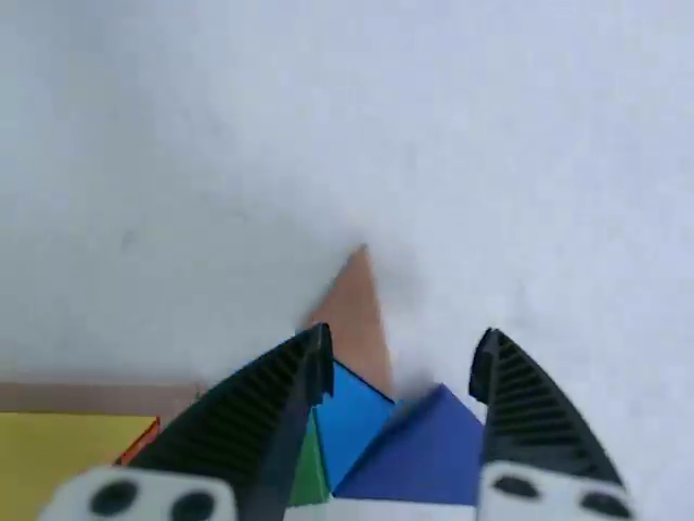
> Could you figure out which of the spot at pixel (557, 34) and the spot at pixel (283, 397) is farther away?
The spot at pixel (557, 34)
> If I'm looking through this camera, how far away is the spot at pixel (36, 486) (inches)?
About 7 inches
> Where along the depth axis is the spot at pixel (172, 242), counting from the camera (inches)?
About 7 inches
> Q: distance between the spot at pixel (124, 56) and the spot at pixel (36, 486) (inches)?
About 6 inches
> What's the z-distance of the spot at pixel (124, 56) from the camera (inches)?
About 6 inches
> Estimate the camera's range to the spot at pixel (355, 440). In inches, please.
About 7 inches
> What's the straight distance from the spot at pixel (355, 440) over to the spot at pixel (557, 34) (inches)?
About 6 inches
> the depth at the spot at pixel (486, 307) (inches)?
About 6 inches
